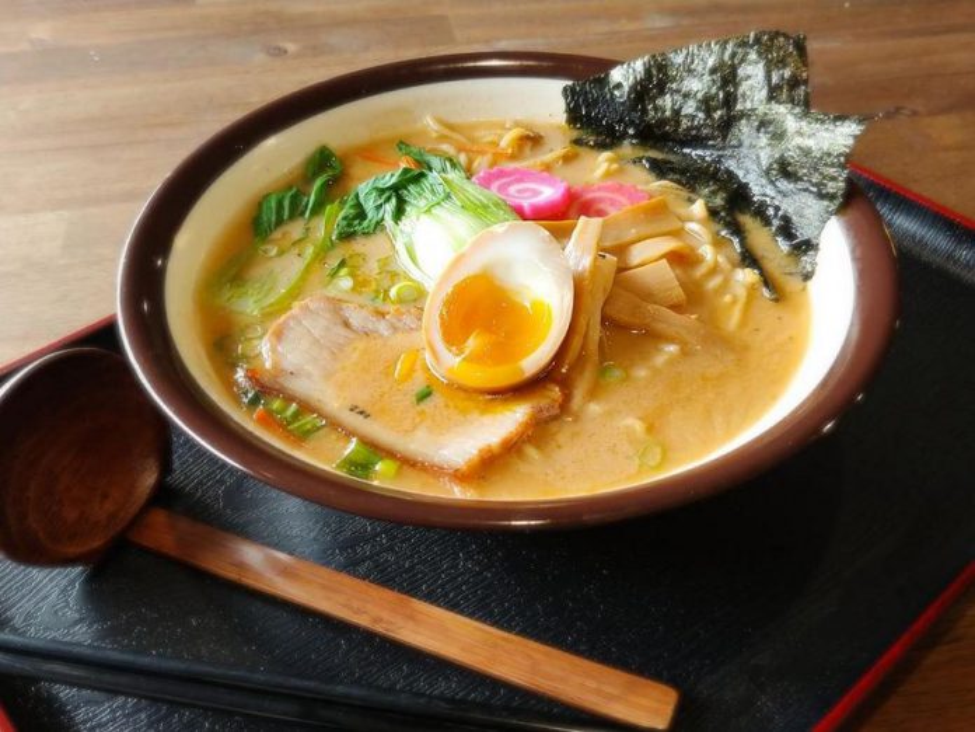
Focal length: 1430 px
The bok choy seen at (423, 212) appears at a camera distance of 0.452 m.
The distance between the lens and the chashu pork slice seen at (387, 403) is 0.398 m.
The soft-boiled egg half seen at (499, 309) sits 0.408 m from the camera.
The z-distance from the camera to pixel (537, 335) is 0.398 m.
In the real scene, the chashu pork slice seen at (387, 403) and the bok choy seen at (423, 212) are separated by 0.080 m, point to point.
Pixel (392, 297) is at a depth of 0.438 m.
